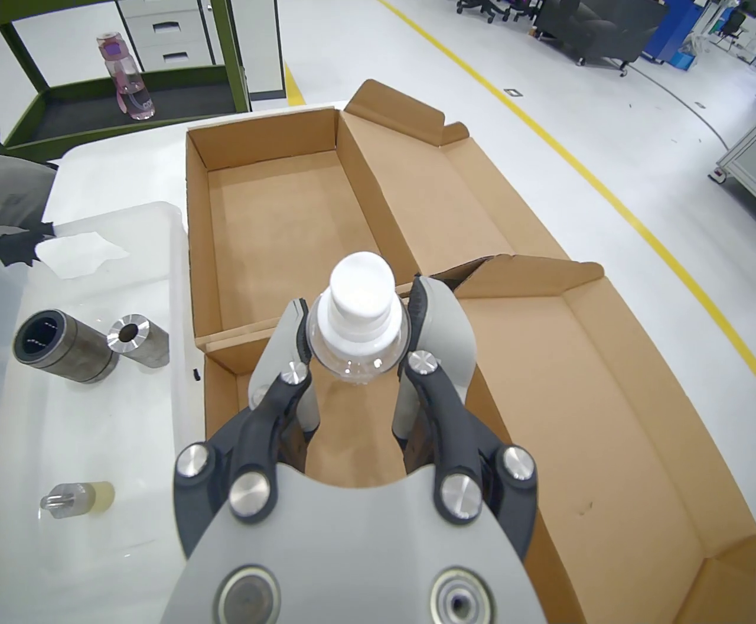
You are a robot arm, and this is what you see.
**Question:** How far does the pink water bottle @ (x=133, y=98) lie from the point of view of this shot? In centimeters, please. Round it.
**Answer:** 75 cm

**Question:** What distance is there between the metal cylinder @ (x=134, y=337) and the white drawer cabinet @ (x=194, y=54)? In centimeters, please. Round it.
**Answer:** 185 cm

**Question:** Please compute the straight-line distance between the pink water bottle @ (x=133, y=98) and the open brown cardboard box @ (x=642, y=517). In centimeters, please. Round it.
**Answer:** 132 cm

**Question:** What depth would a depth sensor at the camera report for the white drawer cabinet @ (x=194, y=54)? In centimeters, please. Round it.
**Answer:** 136 cm

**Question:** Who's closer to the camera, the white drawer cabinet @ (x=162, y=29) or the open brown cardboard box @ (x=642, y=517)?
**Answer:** the open brown cardboard box

